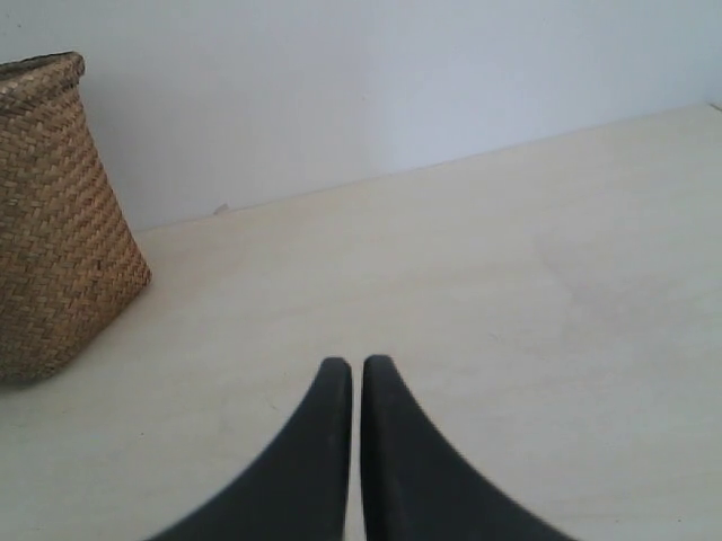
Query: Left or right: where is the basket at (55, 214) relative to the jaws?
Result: left
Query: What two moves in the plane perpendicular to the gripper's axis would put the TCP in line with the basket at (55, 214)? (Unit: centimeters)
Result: 25.1 to the left, then 6.8 down
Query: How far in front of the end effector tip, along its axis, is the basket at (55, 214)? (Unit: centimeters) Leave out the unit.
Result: 35.5
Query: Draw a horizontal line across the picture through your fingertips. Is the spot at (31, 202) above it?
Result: yes
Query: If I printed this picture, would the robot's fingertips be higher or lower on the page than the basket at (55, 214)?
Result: lower
